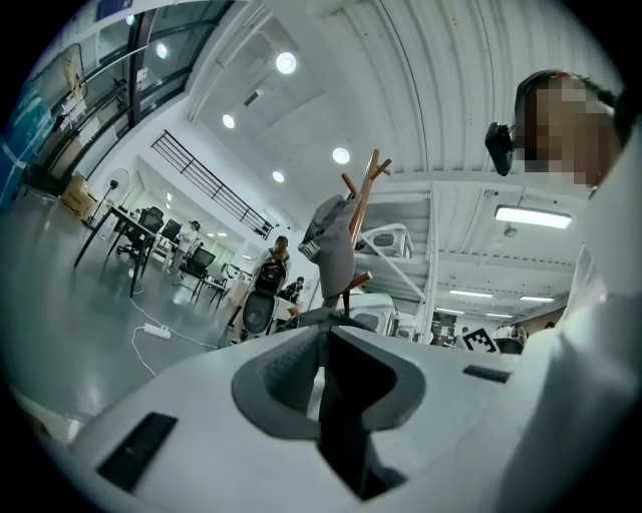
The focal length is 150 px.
How far does the camera sit from the spot at pixel 399,242?
Answer:
2.4 feet.
camera to the spot at pixel 457,264 distance pls
Answer:
8.2 feet.
The spot at pixel 444,134 is how far from the camera?
Answer:
3.3 feet.
Tell me how far into the scene the spot at pixel 269,195 sits, measured from the camera.
Answer:
20.1 feet.
